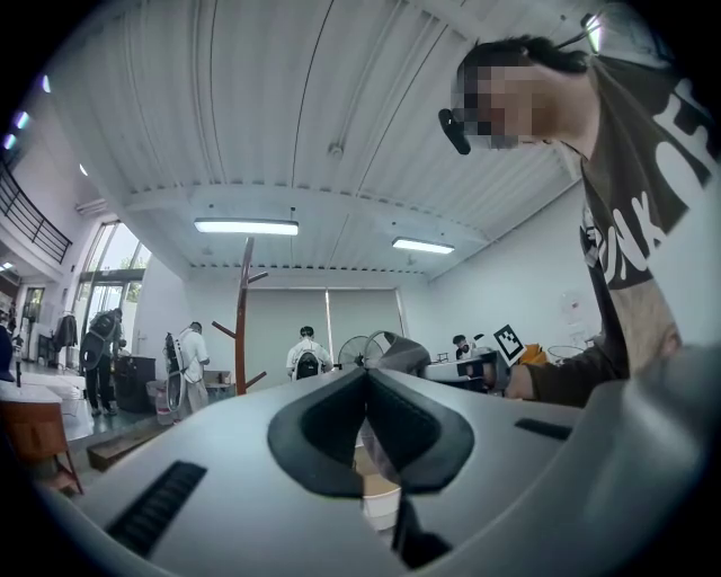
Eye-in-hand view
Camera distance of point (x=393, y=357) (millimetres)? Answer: In camera coordinates, point (x=393, y=357) has a depth of 199 millimetres.
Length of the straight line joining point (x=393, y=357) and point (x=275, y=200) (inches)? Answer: In the real scene, point (x=393, y=357) and point (x=275, y=200) are separated by 80.1 inches, point to point.
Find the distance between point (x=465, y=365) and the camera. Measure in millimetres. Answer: The distance between the lens and point (x=465, y=365) is 221 millimetres.
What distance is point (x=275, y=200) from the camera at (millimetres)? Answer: The range from the camera to point (x=275, y=200) is 1635 millimetres.
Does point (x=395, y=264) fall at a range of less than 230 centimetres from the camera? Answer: No
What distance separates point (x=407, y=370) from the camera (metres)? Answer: Relative to the camera, point (x=407, y=370) sits at a depth of 0.186 metres.
